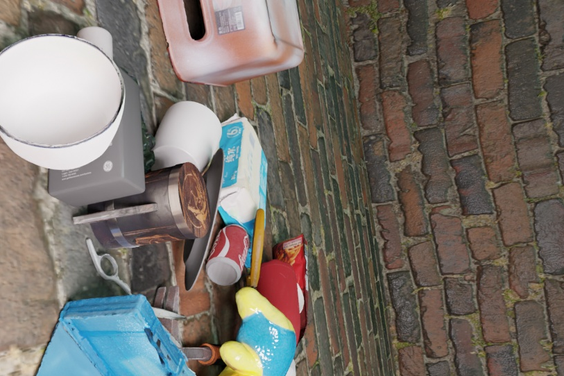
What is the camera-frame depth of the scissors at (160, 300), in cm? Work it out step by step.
Edges: (88, 237), (181, 320)
Actual size parallel to the image plane ≈ 13.6 cm
Size in the image = √((181 − 88)² + (320 − 237)²) = 125 px
Focal length ≈ 640 px
Distance = focal length × actual size / size in the image = 640 × 13.6 / 125 = 69.6 cm
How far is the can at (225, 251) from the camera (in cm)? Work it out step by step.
Edges: (240, 226), (217, 284)
Actual size parallel to the image plane ≈ 9.5 cm
Size in the image = √((240 − 217)² + (284 − 226)²) = 62 px
Distance = focal length × actual size / size in the image = 640 × 9.5 / 62 = 98.1 cm
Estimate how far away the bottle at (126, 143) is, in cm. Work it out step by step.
Edges: (96, 26), (96, 203)
Actual size parallel to the image plane ≈ 17.5 cm
Size in the image = 203 − 26 = 177 px
Distance = focal length × actual size / size in the image = 640 × 17.5 / 177 = 63.3 cm
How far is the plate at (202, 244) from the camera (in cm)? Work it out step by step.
Edges: (223, 151), (187, 290)
Actual size parallel to the image plane ≈ 17.6 cm
Size in the image = √((223 − 187)² + (290 − 151)²) = 144 px
Distance = focal length × actual size / size in the image = 640 × 17.6 / 144 = 78.2 cm
